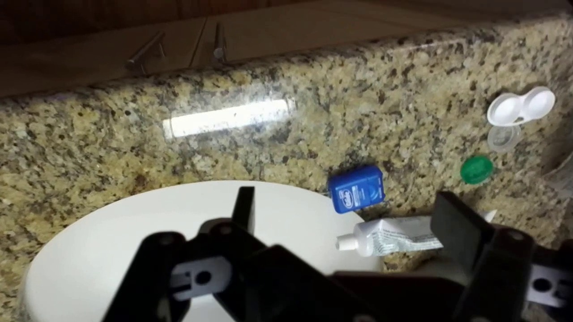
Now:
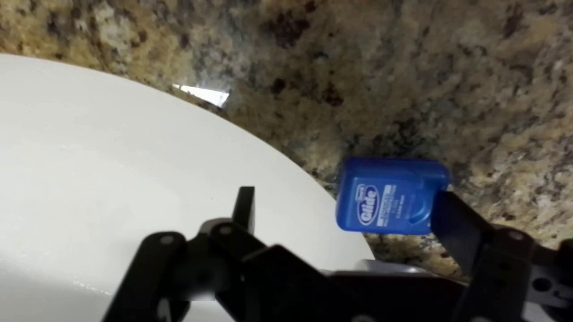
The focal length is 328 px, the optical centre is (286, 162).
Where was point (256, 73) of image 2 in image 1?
[273, 157]
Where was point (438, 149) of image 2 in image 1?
[372, 158]
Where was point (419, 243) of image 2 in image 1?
[383, 204]
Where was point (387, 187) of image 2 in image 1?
[353, 187]
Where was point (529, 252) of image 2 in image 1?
on the gripper
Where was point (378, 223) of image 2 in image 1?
[356, 205]
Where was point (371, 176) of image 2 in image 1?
[344, 184]
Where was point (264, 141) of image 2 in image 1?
[286, 185]
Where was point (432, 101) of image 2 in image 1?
[360, 140]
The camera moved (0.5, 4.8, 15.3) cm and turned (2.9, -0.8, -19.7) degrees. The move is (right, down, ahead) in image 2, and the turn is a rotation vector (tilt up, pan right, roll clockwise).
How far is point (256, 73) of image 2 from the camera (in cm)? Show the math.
In image 1: (273, 157)
Lens distortion: small
Corrected for the turn = (273, 157) rotated by (-2.9, 0.8, 19.7) degrees = (277, 170)
Shift in y = 170 - 73 = 97 px
Pixels from centre = 170 - 162 = 8 px
Depth = (focal length × move down - pixels from centre × move ahead) / shift = (328 × 4.8 - 8 × 15.3) / 97 = (1574.4 - 122.4) / 97 = 1452 / 97 = 15.0 cm
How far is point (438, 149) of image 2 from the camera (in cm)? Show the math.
In image 1: (372, 158)
Lens distortion: small
Corrected for the turn = (372, 158) rotated by (-2.9, 0.8, 19.7) degrees = (371, 205)
Shift in x = 371 - 438 = -67 px
Pixels from centre = 371 - 286 = 85 px
Depth = (focal length × move right - pixels from centre × move ahead) / shift = (328 × 0.5 - 85 × 15.3) / (-67) = (164 - 1300.5) / (-67) = -1136.5 / (-67) = 17.0 cm
